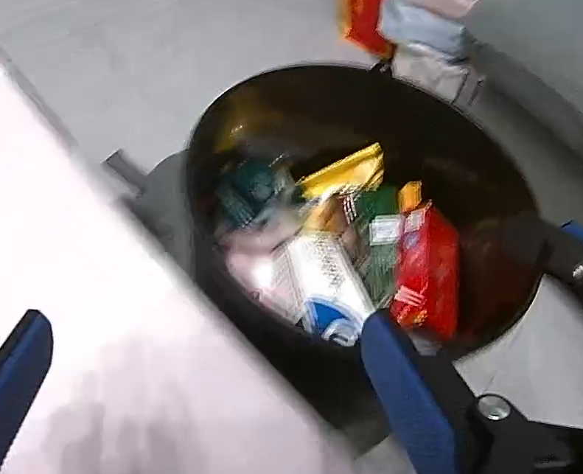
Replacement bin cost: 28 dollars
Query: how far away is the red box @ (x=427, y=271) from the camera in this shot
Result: roughly 310 mm
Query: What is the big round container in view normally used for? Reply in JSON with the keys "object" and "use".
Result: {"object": "bin", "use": "holding rubbish"}
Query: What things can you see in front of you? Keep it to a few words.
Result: Round bin, colourful packaging, white surface, gripper
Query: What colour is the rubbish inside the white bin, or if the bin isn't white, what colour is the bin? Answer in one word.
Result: Black
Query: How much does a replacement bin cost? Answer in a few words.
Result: 28 dollars
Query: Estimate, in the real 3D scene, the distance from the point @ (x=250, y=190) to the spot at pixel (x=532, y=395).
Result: roughly 565 mm
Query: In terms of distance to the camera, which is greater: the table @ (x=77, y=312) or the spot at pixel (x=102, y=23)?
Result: the spot at pixel (x=102, y=23)
